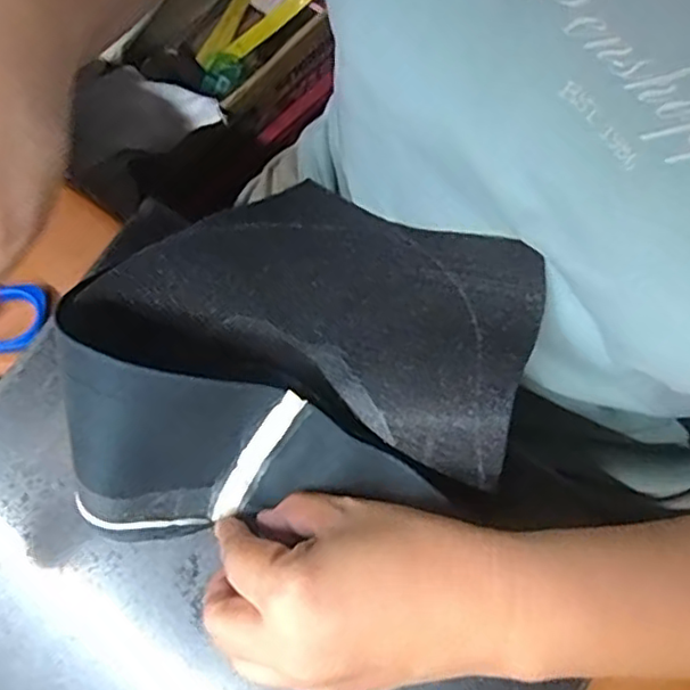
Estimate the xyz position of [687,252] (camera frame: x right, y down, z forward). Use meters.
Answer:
(0.118, -0.032, 0.237)

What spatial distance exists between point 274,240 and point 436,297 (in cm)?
9.0

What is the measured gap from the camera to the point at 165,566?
336 mm

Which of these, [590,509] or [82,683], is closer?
[82,683]

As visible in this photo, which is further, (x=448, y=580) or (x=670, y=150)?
(x=448, y=580)

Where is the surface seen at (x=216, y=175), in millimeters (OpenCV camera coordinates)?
(-140, -185, 764)

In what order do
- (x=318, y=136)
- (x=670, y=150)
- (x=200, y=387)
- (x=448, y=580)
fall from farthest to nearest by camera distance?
(x=318, y=136)
(x=200, y=387)
(x=448, y=580)
(x=670, y=150)

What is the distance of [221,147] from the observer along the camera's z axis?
736mm

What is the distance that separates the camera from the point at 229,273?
343mm

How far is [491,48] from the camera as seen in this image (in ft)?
0.831

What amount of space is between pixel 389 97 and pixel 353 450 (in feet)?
0.508

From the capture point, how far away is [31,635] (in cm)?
33.1

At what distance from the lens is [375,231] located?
387 millimetres

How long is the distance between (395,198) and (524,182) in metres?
0.090

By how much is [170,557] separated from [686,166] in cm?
27.7

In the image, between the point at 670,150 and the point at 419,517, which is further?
the point at 419,517

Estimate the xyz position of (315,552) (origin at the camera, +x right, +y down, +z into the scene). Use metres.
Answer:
(-0.011, 0.079, 0.265)

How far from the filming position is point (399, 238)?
0.381 meters

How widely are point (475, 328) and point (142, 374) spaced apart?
0.507ft

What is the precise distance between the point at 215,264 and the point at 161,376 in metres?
0.083

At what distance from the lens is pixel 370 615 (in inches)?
10.04

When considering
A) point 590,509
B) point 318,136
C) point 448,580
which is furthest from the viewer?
point 318,136

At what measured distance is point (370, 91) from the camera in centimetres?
29.9
